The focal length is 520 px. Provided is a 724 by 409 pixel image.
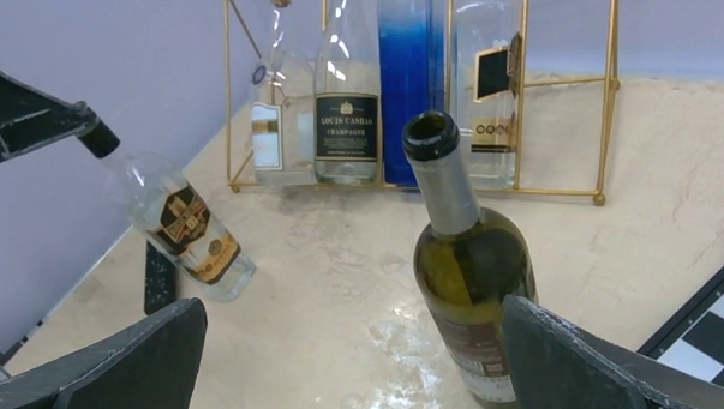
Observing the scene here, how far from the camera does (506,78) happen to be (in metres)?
0.55

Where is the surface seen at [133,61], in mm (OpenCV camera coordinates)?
(-370, -230, 852)

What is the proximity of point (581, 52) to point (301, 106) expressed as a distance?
0.38 meters

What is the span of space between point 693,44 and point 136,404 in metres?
0.73

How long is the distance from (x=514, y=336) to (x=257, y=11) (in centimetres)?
100.9

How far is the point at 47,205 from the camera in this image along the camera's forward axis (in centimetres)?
77.8

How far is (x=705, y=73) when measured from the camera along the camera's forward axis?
2.124 feet

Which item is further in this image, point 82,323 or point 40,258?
point 40,258

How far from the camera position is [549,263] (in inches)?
20.58

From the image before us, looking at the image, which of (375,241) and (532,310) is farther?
(375,241)

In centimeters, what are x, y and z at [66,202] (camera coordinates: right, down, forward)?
(-46.0, -0.4, 80.1)

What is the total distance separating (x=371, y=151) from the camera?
64.3 centimetres

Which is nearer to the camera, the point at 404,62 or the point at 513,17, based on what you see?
the point at 513,17

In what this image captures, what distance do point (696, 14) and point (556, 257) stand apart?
0.34 m

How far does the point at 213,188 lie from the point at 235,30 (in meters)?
0.35

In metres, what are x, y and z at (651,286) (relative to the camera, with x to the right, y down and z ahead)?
(0.263, 0.074, 0.470)

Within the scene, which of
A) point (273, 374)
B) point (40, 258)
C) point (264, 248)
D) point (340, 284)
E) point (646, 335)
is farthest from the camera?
point (40, 258)

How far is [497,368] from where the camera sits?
36.7 centimetres

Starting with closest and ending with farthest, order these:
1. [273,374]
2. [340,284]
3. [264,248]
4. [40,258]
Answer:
1. [273,374]
2. [340,284]
3. [264,248]
4. [40,258]

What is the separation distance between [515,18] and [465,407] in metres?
0.39

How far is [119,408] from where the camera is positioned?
9.7cm

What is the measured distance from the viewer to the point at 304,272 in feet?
2.07

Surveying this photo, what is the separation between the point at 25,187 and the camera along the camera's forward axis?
2.463ft
